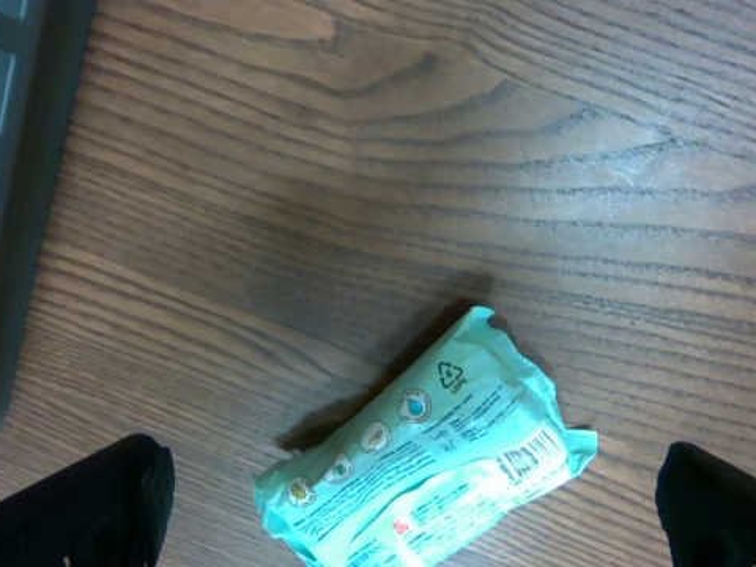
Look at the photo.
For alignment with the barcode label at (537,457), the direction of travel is right.
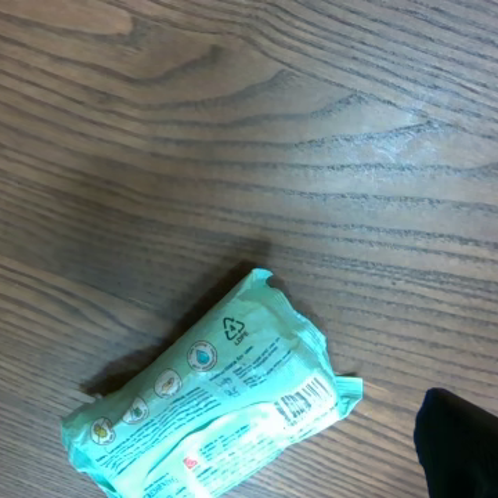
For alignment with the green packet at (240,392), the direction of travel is right.
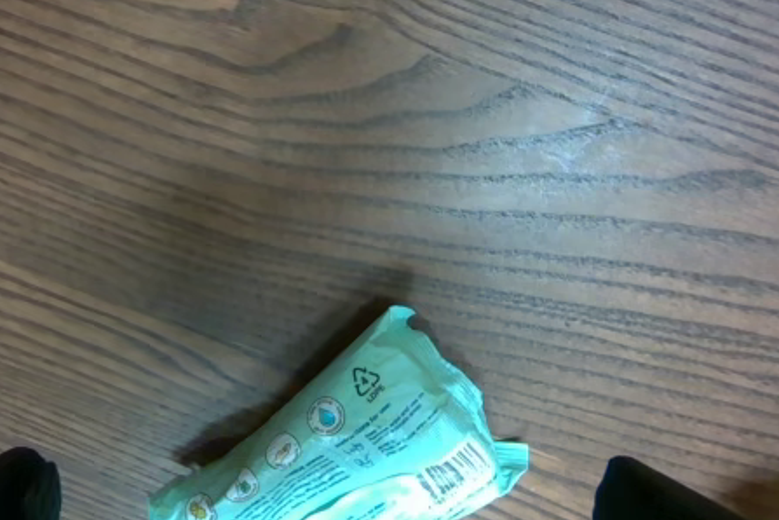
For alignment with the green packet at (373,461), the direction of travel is right.
